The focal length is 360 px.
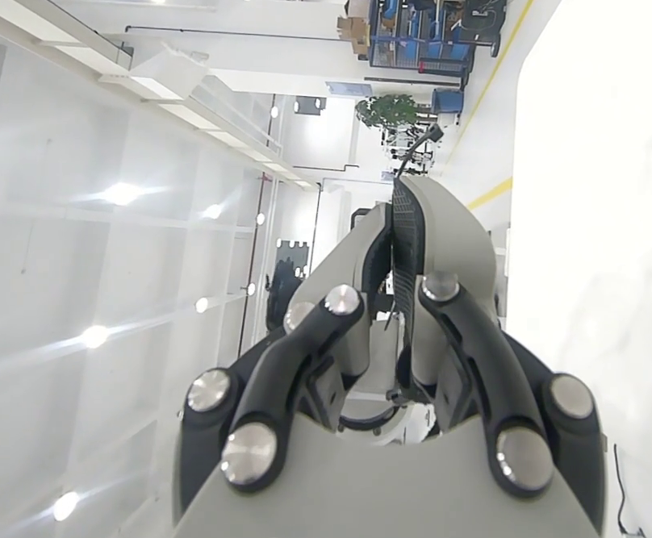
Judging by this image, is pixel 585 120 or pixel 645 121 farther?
pixel 585 120

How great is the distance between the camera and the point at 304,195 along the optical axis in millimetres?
8438

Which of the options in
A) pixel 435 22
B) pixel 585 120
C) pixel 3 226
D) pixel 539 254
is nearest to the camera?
pixel 585 120

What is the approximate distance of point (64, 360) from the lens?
560.3cm

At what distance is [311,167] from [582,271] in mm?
8050

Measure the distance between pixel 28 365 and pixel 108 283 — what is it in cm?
119.7

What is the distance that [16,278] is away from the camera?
16.357 feet

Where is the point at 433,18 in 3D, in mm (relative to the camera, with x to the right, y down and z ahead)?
(1294, -3049, 3730)

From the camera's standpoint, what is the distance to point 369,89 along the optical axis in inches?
199.71

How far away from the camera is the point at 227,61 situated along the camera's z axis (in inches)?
198.20

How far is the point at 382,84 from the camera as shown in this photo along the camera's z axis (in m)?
4.82

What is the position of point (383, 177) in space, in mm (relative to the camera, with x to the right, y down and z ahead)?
(1297, -2043, 7585)

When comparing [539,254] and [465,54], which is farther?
[465,54]

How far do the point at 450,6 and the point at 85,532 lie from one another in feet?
27.09

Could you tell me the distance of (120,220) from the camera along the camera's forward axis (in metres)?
5.91

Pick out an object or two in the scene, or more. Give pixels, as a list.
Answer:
- thin black zip tie [433,134]

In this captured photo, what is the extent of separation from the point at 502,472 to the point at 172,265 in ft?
23.71

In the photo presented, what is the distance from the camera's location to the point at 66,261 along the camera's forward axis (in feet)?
17.74
